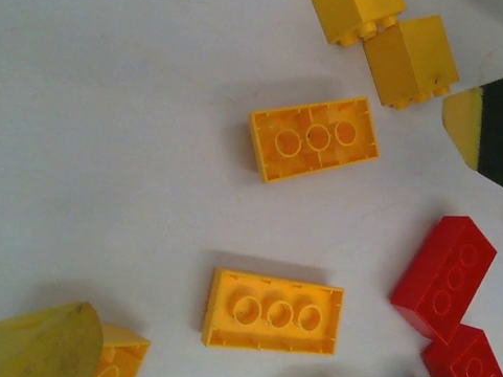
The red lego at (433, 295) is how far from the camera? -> 0.216m.
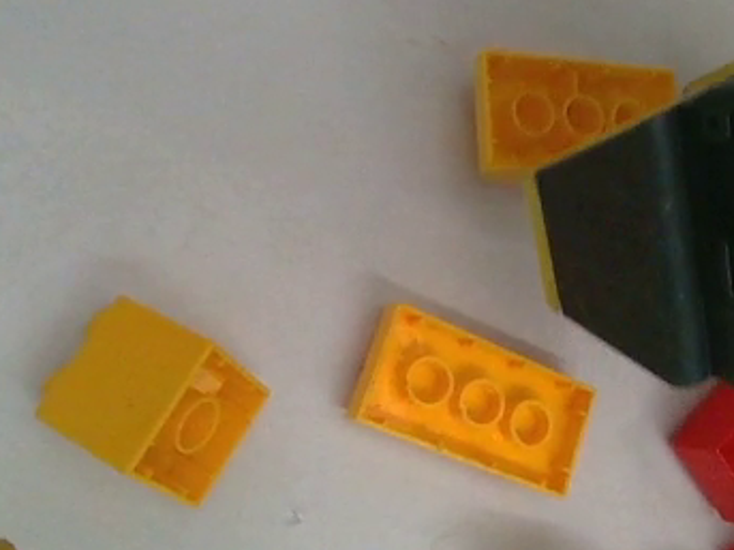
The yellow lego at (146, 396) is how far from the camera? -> 0.170m.
